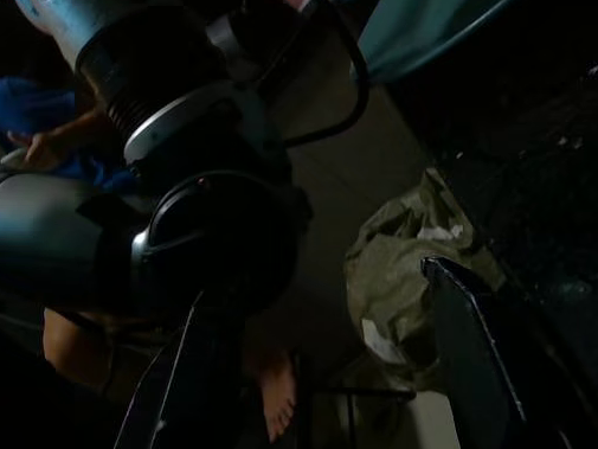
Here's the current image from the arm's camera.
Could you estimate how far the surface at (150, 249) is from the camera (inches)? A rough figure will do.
8 inches
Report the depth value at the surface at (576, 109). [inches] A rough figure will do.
7 inches
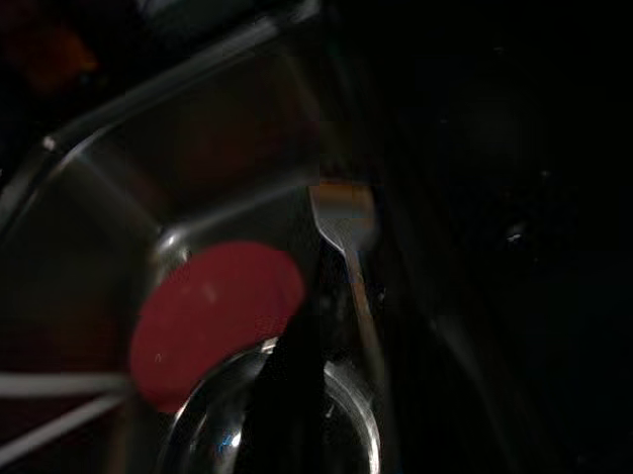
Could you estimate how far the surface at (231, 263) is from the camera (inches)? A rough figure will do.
19 inches
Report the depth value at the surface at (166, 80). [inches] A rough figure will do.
17 inches
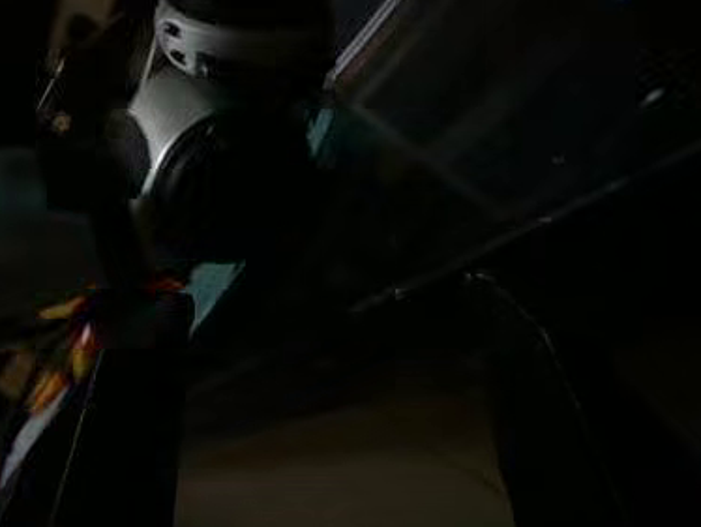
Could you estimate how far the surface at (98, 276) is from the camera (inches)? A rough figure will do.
10 inches
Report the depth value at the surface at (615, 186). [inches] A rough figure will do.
6 inches
